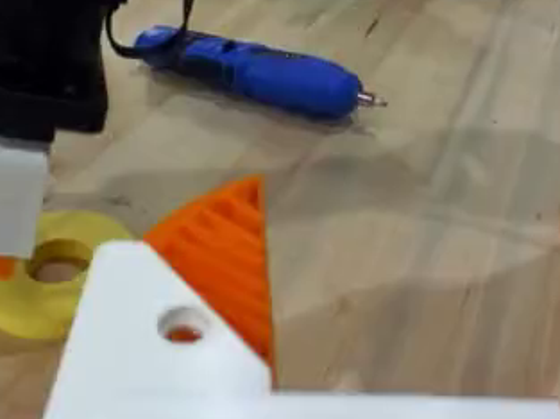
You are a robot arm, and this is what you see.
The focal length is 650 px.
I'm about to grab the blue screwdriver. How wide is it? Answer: 0.044 m
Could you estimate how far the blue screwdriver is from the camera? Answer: 0.518 m
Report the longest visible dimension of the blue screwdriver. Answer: 0.192 m
